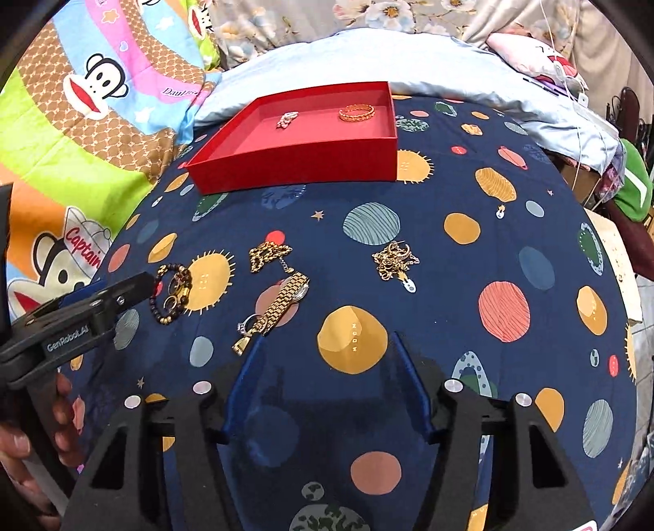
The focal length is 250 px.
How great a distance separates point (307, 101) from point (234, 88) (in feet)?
1.005

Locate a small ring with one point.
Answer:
(243,325)

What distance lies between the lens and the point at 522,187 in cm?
21.3

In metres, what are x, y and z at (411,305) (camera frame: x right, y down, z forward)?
(0.058, 0.021, 0.169)

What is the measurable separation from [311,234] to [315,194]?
52mm

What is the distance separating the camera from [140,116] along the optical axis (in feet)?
1.280

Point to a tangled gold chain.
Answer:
(395, 259)

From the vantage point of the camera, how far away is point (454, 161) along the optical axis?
0.814ft

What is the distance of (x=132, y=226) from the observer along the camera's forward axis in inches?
11.88

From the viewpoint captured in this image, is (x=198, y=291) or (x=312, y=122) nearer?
(x=198, y=291)

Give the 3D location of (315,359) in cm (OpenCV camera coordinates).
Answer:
(-0.8, 5.5, 16.0)

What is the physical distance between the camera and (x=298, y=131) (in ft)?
1.117

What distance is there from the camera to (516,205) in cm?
20.1

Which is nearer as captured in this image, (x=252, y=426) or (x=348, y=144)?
(x=252, y=426)

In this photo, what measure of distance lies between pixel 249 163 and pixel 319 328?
0.184 metres

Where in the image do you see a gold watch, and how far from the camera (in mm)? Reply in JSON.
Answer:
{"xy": [282, 306], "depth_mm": 182}

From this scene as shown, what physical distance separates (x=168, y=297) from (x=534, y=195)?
40.4cm

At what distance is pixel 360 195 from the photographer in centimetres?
23.5

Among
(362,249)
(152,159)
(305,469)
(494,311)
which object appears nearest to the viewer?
(305,469)

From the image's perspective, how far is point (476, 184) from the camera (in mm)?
223
